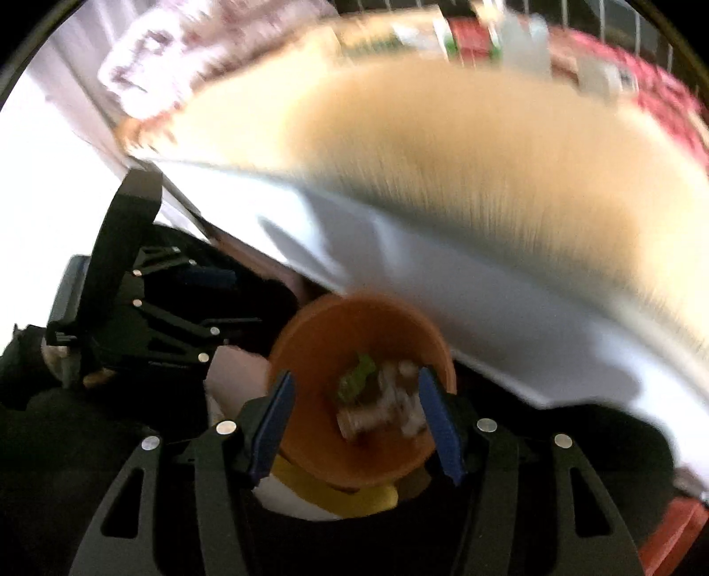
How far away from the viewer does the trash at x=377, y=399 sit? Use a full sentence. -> The trash at x=377, y=399 lies at roughly 48.0 cm from the camera.
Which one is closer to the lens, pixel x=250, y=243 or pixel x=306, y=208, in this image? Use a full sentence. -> When pixel x=250, y=243 and pixel x=306, y=208 are compared by distance to the camera, the closer is pixel x=306, y=208.
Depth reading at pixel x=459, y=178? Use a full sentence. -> The photo places pixel x=459, y=178 at a depth of 11.2 cm.
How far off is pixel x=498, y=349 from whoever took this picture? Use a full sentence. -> From the lens, pixel x=498, y=349 is about 32.8 cm away.
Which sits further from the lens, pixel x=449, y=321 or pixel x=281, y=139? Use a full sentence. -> Comparing pixel x=281, y=139 with pixel x=449, y=321, the object at greater depth is pixel x=449, y=321.
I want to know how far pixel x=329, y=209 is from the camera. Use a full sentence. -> Pixel x=329, y=209 appears at a camera distance of 28.7 cm.
